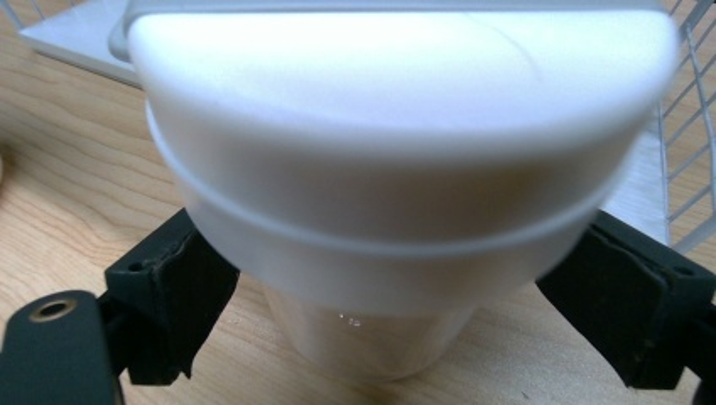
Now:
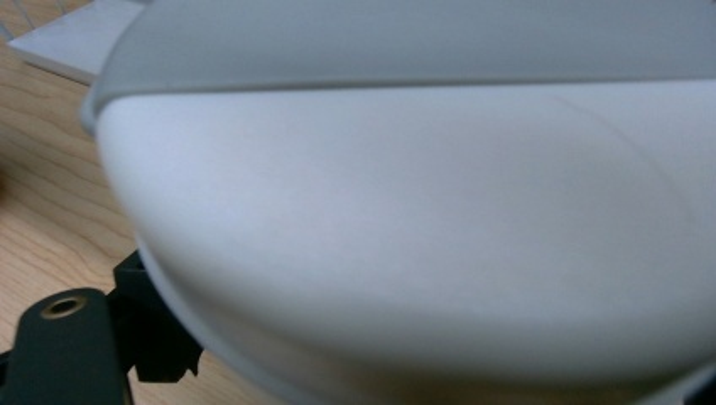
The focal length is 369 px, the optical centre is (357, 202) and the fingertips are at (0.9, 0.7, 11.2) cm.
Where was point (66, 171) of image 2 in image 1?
[74, 149]
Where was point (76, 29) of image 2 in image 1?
[83, 20]
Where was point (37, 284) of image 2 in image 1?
[47, 247]
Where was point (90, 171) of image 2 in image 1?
[96, 149]
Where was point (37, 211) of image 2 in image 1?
[46, 184]
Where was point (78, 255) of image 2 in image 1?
[85, 223]
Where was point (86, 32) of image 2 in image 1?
[92, 23]
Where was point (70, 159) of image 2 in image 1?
[77, 138]
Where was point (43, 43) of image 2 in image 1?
[52, 32]
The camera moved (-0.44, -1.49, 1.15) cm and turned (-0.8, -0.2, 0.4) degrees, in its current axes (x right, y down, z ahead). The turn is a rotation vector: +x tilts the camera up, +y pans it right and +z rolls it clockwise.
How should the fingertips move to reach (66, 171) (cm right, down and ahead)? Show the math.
In image 1: (74, 149)
Lens distortion: small
Without the rotation = (74, 149) rotated by (0.8, 0.2, -0.4) degrees = (75, 146)
Parallax in y = 146 - 171 = -25 px
Pixels from centre = 146 - 202 = -56 px
Depth = (focal length * move down - pixels from centre * move ahead) / parallax = (369 * (-1.49) - (-56) * 1.15) / (-25) = (-549.81 - (-64.4)) / (-25) = -485.41 / (-25) = 19.4 cm
Right of the camera ≈ -15.5 cm
Down from the camera ≈ -1.6 cm
Offset = (right, down, depth) - fingertips = (-15.5, -1.6, 19.4) - (0.9, 0.7, 11.2) = (-16.4, -2.3, 8.2) cm
If I closed now, would that point be between the fingertips? no
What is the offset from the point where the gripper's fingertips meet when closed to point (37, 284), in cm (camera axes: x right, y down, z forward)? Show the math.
In image 1: (47, 247)
Lens distortion: small
Without the rotation = (47, 247) rotated by (0.8, 0.2, -0.4) degrees = (50, 244)
Parallax in y = 244 - 284 = -40 px
Pixels from centre = 244 - 202 = 42 px
Depth = (focal length * move down - pixels from centre * move ahead) / parallax = (369 * (-1.49) - 42 * 1.15) / (-40) = (-549.81 - 48.3) / (-40) = -598.11 / (-40) = 15.0 cm
Right of the camera ≈ -13.2 cm
Down from the camera ≈ 3.4 cm
Offset = (right, down, depth) - fingertips = (-13.2, 3.4, 15.0) - (0.9, 0.7, 11.2) = (-14.1, 2.7, 3.8) cm
If I closed now, would that point be between the fingertips? no
